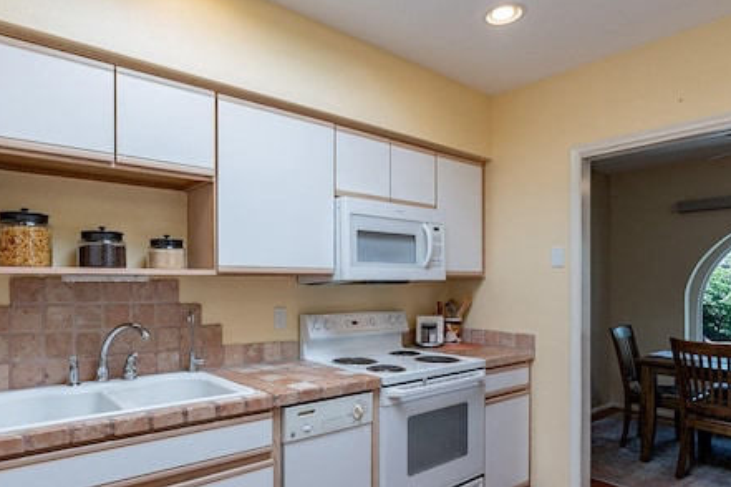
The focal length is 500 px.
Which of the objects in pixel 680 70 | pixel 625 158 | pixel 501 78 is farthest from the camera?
pixel 625 158

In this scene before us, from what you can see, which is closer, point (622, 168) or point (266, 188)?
point (266, 188)

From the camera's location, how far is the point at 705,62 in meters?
2.38

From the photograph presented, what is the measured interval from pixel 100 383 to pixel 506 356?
1975mm

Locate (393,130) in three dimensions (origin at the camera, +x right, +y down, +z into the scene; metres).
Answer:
(0.13, -0.56, 2.55)

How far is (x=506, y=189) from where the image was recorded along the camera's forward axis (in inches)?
122

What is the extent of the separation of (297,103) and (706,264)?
435 centimetres

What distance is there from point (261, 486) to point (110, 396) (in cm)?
64

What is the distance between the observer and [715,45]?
2.36m

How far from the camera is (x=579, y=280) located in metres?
2.69

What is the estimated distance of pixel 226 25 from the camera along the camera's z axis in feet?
6.37

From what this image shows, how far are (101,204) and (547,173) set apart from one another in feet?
7.47

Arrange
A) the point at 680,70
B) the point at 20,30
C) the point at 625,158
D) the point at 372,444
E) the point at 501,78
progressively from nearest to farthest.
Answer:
the point at 20,30, the point at 372,444, the point at 680,70, the point at 501,78, the point at 625,158

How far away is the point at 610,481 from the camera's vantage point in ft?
10.4

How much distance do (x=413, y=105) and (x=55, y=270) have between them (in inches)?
73.9

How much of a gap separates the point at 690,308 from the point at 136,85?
4.99 metres

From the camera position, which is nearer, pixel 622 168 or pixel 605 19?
pixel 605 19

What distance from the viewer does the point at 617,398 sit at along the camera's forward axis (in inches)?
198

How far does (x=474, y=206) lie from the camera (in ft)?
10.1

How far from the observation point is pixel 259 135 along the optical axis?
6.71ft

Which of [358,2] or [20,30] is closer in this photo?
[20,30]

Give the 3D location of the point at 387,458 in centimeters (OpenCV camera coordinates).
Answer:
(9, 90, 202)

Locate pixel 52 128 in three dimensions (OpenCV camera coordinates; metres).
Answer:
(-0.99, -0.36, 1.53)
